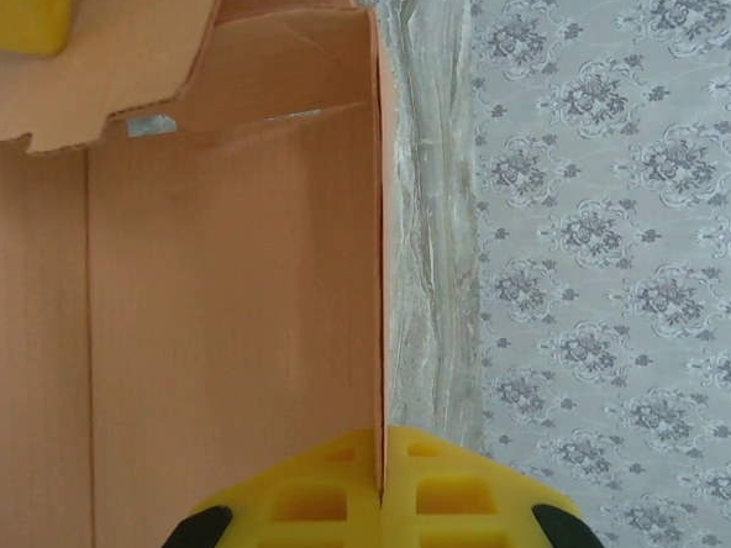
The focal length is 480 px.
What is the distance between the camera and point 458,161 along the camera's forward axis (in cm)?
40.5

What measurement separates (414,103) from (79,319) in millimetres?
259

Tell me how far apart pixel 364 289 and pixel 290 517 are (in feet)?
0.215

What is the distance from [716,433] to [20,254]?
20.59 inches

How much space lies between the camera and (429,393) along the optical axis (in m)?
0.381

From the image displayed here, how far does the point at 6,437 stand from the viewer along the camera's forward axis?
0.124 meters

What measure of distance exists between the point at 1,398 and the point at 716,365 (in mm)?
491

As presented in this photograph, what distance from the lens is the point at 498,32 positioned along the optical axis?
0.425 metres

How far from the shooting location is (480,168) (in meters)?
0.465

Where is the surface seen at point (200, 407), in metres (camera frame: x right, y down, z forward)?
(-0.046, 0.038, 0.136)

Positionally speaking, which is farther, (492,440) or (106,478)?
(492,440)

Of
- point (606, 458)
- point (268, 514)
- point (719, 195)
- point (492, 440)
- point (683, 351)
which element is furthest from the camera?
point (492, 440)

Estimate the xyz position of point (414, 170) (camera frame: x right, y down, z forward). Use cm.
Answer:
(3.4, -7.2, 33.5)

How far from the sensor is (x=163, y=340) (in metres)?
0.137

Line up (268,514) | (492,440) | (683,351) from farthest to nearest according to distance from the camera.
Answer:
1. (492,440)
2. (683,351)
3. (268,514)

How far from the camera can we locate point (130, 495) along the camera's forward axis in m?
0.140

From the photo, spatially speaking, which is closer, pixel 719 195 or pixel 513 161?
pixel 719 195

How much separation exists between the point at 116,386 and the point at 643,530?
0.540 meters

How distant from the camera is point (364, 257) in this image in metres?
0.128

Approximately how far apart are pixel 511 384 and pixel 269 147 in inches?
17.64

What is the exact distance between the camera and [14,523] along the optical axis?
129mm

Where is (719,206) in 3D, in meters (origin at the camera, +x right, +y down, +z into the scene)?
(0.284, -0.054, 0.377)

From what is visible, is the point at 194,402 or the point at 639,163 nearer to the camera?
the point at 194,402
